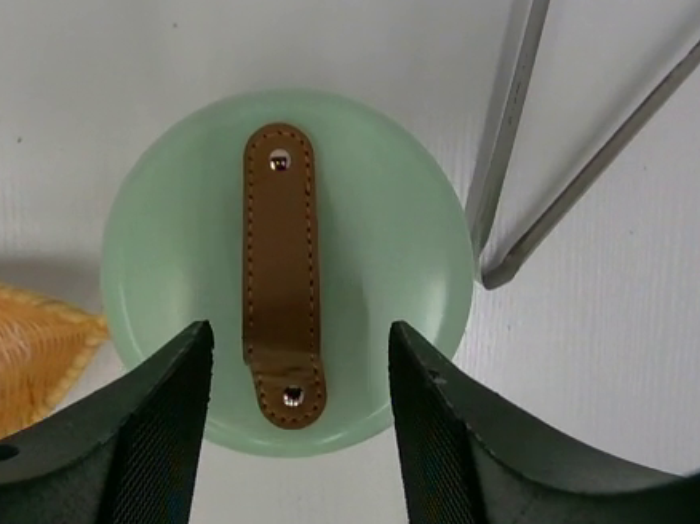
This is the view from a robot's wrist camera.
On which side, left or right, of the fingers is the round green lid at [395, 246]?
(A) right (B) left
(A) right
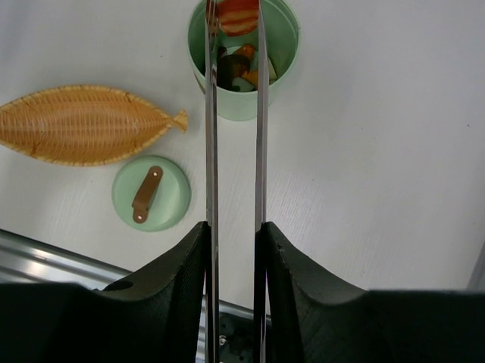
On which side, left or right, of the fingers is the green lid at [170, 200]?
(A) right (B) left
(B) left
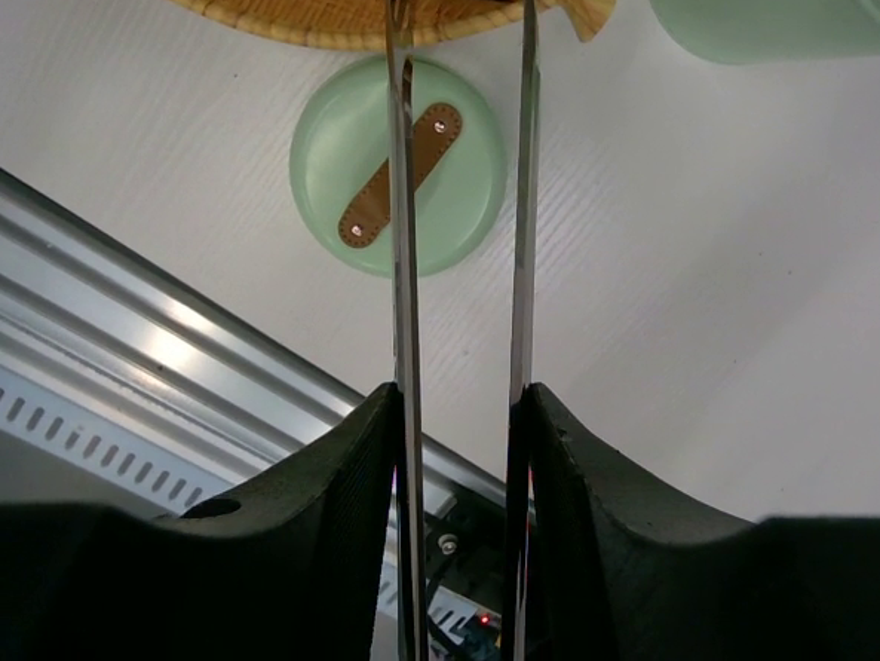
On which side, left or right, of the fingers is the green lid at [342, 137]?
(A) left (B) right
(A) left
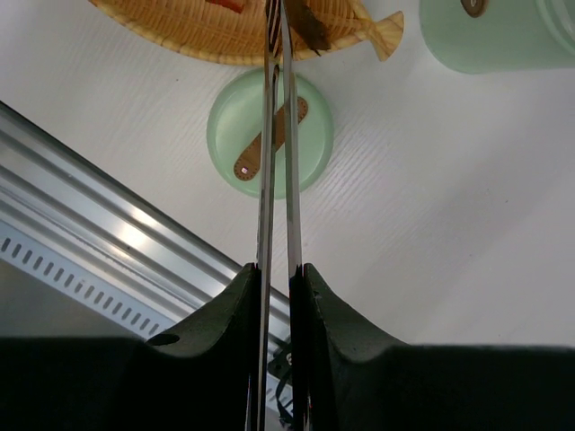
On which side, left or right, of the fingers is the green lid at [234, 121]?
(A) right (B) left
(B) left
